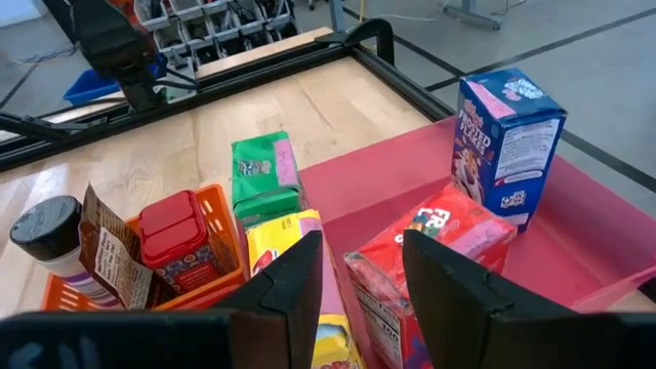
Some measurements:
Query: On which side should I place a label so it stays clear of the red box seen at [449, 216], left or right?
Result: Left
Query: Would panning the wrist camera slightly left bring the red-lidded jar nearer the image centre?
Result: Yes
Query: Suppose the red-lidded jar were carried across to the other side of the gripper. Would the gripper then be to the right of it, as the camera sees it?
Result: No
Query: Which of the image's two halves, left or right, should you print if you want the part of the red tray seen at [581, 255] in the print?
Result: Right
